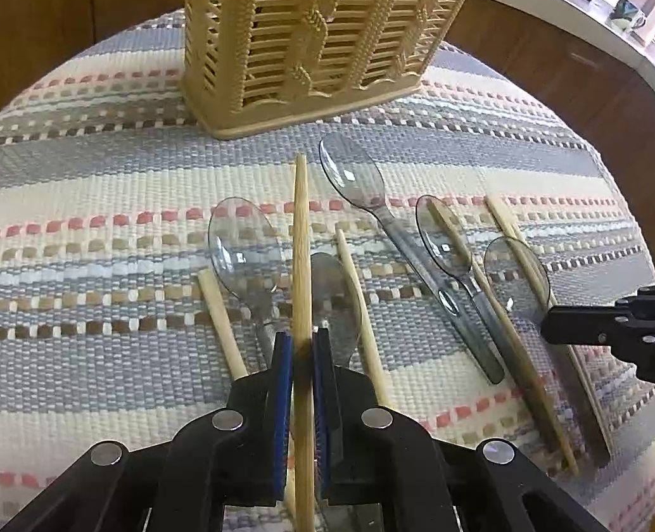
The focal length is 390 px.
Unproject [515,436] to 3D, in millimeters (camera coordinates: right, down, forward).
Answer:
(106, 96, 185)

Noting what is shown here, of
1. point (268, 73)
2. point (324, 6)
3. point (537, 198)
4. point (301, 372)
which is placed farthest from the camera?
point (537, 198)

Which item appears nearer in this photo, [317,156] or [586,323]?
[586,323]

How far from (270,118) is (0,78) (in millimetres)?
301

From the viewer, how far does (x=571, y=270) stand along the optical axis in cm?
25.6

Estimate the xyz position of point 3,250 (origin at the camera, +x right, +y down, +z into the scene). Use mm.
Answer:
(-170, -6, 152)

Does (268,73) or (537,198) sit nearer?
(268,73)

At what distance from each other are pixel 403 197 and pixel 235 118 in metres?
0.11

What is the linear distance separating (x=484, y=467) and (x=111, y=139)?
9.47 inches

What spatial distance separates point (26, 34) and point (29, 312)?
279 millimetres

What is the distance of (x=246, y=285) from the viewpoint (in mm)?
185

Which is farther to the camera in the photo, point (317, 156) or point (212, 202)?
point (317, 156)

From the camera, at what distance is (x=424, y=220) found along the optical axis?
9.20 inches

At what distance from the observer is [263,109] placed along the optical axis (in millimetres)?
219

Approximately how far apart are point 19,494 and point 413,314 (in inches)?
8.47

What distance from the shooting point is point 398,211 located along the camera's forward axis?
0.760 ft

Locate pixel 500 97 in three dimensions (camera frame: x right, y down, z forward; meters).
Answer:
(0.177, -0.167, 0.340)

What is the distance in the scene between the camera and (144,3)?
0.864 feet

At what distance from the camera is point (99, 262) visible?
168 millimetres

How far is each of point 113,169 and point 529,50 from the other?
2.106ft

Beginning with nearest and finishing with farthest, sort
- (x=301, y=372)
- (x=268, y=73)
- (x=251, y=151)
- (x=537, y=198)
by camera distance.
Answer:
(x=301, y=372) < (x=268, y=73) < (x=251, y=151) < (x=537, y=198)

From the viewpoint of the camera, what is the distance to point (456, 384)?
19.1 centimetres

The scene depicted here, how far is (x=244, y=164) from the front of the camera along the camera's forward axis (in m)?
0.22
